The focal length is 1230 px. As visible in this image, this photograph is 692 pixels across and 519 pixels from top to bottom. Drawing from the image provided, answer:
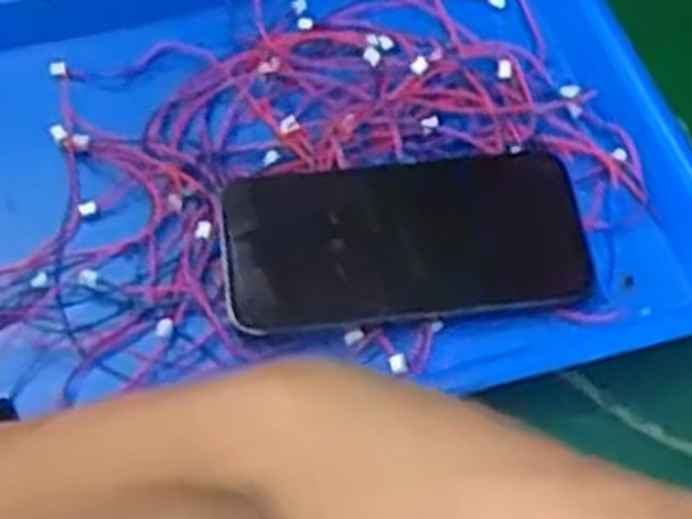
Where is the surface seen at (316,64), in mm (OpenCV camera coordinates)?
(-13, -88, 553)

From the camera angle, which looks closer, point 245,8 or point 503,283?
point 503,283

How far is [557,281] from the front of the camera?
0.48 metres

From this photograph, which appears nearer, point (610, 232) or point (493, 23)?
point (610, 232)

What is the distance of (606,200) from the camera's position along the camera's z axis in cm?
51.7

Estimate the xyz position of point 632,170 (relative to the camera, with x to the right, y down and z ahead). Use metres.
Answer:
(0.122, -0.038, 0.525)

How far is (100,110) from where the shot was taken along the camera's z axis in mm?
540

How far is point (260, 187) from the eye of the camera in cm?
51.6

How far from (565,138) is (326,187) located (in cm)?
10.8

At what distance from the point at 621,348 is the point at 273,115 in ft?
0.60

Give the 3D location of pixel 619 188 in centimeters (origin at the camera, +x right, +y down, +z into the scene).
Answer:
(11.5, -3.0, 52.0)

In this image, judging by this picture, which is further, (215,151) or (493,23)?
(493,23)

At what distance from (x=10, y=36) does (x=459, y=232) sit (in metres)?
0.23

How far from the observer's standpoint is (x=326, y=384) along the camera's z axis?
0.854 ft

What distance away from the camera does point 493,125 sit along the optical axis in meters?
0.54

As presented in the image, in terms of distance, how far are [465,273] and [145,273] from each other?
0.424 feet

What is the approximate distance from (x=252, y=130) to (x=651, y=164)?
0.17m

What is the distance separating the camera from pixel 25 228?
0.51m

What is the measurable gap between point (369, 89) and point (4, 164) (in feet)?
0.53

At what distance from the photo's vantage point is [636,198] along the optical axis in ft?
1.70

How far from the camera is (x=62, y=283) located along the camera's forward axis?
497mm
